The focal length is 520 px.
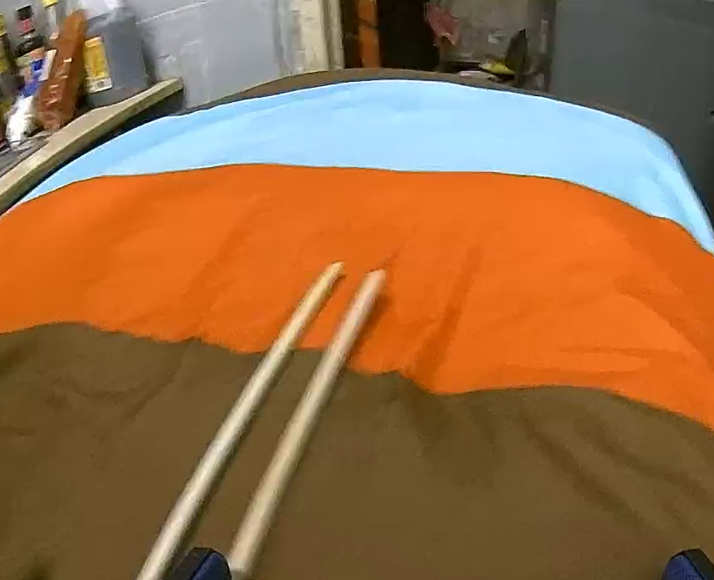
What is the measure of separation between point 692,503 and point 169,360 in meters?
0.182

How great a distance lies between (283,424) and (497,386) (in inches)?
2.70

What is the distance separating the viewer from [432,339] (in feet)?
0.591

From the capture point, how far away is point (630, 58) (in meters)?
0.873

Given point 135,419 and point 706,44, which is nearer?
point 135,419

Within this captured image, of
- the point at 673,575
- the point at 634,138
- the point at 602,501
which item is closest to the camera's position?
the point at 673,575

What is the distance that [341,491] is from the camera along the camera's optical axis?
0.129 meters

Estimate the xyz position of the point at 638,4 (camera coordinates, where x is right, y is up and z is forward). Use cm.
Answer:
(50.9, 61.2, 80.5)

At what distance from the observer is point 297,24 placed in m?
0.704

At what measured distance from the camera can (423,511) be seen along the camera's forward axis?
0.122 meters

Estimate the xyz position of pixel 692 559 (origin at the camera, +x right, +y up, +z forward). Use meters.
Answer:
(0.070, -0.054, 0.080)

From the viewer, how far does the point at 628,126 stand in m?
0.350

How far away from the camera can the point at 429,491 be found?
127mm

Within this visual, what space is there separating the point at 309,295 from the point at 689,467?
0.486ft

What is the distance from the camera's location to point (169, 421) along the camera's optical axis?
0.157m

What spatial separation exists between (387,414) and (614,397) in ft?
0.240

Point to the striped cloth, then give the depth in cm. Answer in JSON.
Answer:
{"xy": [440, 229], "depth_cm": 23.7}

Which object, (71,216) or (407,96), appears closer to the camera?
(71,216)
